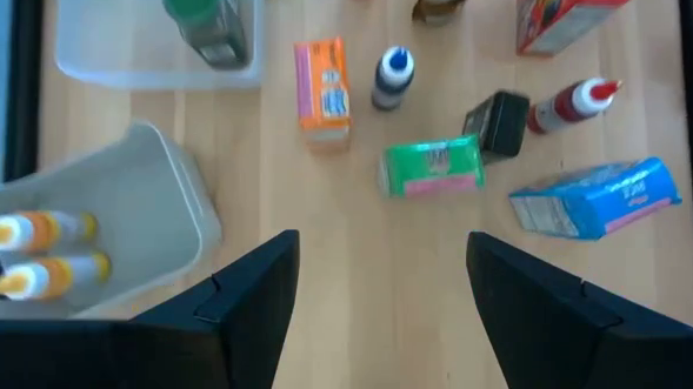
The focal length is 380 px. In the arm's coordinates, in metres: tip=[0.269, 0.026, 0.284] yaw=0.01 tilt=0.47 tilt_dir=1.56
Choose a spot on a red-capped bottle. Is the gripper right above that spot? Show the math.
Red-capped bottle: pixel (582, 100)
Spot straight below the gripper: (356, 232)
Offset right in the image ≈ 0.191 m
Offset up in the image ≈ 0.111 m
Image right, in the arm's axes = (cos(yaw), sin(yaw)) = (cos(0.01), sin(0.01)) = (1.000, 0.010)
Image up, in the arm's axes = (-sin(yaw), cos(yaw)) = (-0.010, 1.000)
Move = offset right × image right + offset up × image up = 0.191 × (1.000, 0.010) + 0.111 × (-0.010, 1.000) = (0.190, 0.113) m
Target = tip + move = (0.269, 0.026) + (0.190, 0.113) = (0.459, 0.139) m
Distance to move = √(0.190² + 0.113²) = 0.221 m
Lined up (within 0.02 m)? 0.221 ≥ 0.02, so no
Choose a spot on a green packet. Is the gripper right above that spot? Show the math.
Green packet: pixel (433, 166)
Spot straight below the gripper: (356, 232)
Offset right in the image ≈ 0.055 m
Offset up in the image ≈ 0.050 m
Image right, in the arm's axes = (cos(yaw), sin(yaw)) = (cos(0.01), sin(0.01)) = (1.000, 0.010)
Image up, in the arm's axes = (-sin(yaw), cos(yaw)) = (-0.010, 1.000)
Move = offset right × image right + offset up × image up = 0.055 × (1.000, 0.010) + 0.050 × (-0.010, 1.000) = (0.054, 0.051) m
Target = tip + move = (0.269, 0.026) + (0.054, 0.051) = (0.323, 0.077) m
Distance to move = √(0.054² + 0.051²) = 0.074 m
Lined up (within 0.02 m)? 0.074 ≥ 0.02, so no
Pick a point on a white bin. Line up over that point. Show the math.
White bin: pixel (122, 48)
Spot straight below the gripper: (356, 232)
Offset right in the image ≈ -0.256 m
Offset up in the image ≈ 0.203 m
Image right, in the arm's axes = (cos(yaw), sin(yaw)) = (cos(0.01), sin(0.01)) = (1.000, 0.010)
Image up, in the arm's axes = (-sin(yaw), cos(yaw)) = (-0.010, 1.000)
Move = offset right × image right + offset up × image up = -0.256 × (1.000, 0.010) + 0.203 × (-0.010, 1.000) = (-0.258, 0.200) m
Target = tip + move = (0.269, 0.026) + (-0.258, 0.200) = (0.011, 0.226) m
Distance to move = √((-0.258)² + 0.200²) = 0.326 m
Lined up already (within 0.02 m)? 0.326 ≥ 0.02, so no
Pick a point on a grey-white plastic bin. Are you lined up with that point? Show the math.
Grey-white plastic bin: pixel (133, 183)
Spot straight below the gripper: (356, 232)
Offset right in the image ≈ -0.236 m
Offset up in the image ≈ 0.052 m
Image right, in the arm's axes = (cos(yaw), sin(yaw)) = (cos(0.01), sin(0.01)) = (1.000, 0.010)
Image up, in the arm's axes = (-sin(yaw), cos(yaw)) = (-0.010, 1.000)
Move = offset right × image right + offset up × image up = -0.236 × (1.000, 0.010) + 0.052 × (-0.010, 1.000) = (-0.237, 0.050) m
Target = tip + move = (0.269, 0.026) + (-0.237, 0.050) = (0.032, 0.076) m
Distance to move = √((-0.237)² + 0.050²) = 0.242 m
Lined up (within 0.02 m)? 0.242 ≥ 0.02, so no
